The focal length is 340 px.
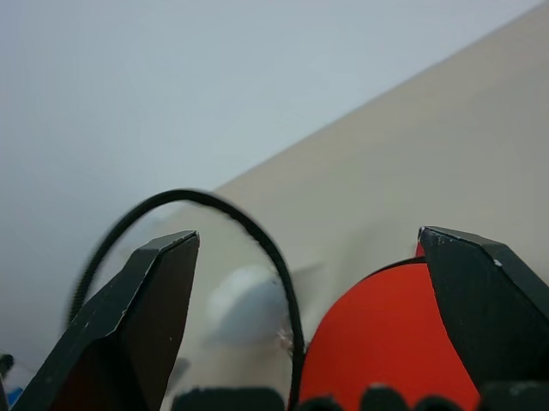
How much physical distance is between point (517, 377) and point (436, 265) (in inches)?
1.29

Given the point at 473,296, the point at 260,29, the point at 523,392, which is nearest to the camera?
the point at 523,392

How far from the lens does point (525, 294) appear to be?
0.062 meters

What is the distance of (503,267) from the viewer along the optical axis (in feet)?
0.222

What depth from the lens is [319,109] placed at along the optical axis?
62.6cm

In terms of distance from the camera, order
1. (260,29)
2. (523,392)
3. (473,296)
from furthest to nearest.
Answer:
(260,29)
(473,296)
(523,392)

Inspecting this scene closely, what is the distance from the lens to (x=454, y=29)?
494mm

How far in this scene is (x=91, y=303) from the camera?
6.2cm

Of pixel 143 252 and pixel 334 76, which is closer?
pixel 143 252

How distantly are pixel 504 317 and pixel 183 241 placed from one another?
7.5 centimetres

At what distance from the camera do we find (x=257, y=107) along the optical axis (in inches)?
25.89

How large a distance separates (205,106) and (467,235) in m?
0.663

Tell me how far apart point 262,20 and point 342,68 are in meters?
0.152

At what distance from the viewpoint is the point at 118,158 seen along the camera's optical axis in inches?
32.23

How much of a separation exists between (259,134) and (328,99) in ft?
0.533

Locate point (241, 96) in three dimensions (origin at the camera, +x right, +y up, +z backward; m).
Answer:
(-0.055, 0.210, -0.650)

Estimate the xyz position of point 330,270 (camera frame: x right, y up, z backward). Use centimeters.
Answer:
(5.7, -6.1, -31.5)

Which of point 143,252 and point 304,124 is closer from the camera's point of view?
point 143,252

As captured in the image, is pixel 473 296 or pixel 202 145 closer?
pixel 473 296

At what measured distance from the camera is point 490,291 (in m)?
0.070

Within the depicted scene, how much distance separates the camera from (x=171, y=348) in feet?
0.250

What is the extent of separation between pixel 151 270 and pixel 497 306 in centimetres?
7.1

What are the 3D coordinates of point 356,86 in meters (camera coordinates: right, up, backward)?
(0.149, 0.204, -0.579)
